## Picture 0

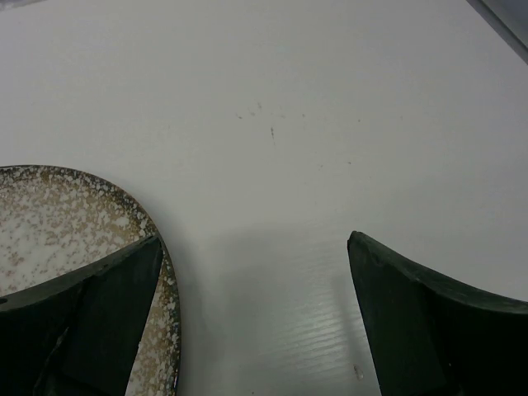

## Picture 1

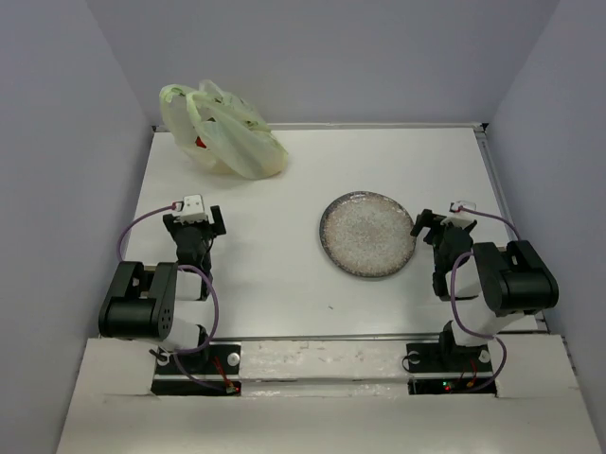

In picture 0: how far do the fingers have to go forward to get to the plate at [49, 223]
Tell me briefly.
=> About 4.9cm, forward only.
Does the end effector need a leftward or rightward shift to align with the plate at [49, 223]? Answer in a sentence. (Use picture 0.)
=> For the plate at [49, 223], it's left.
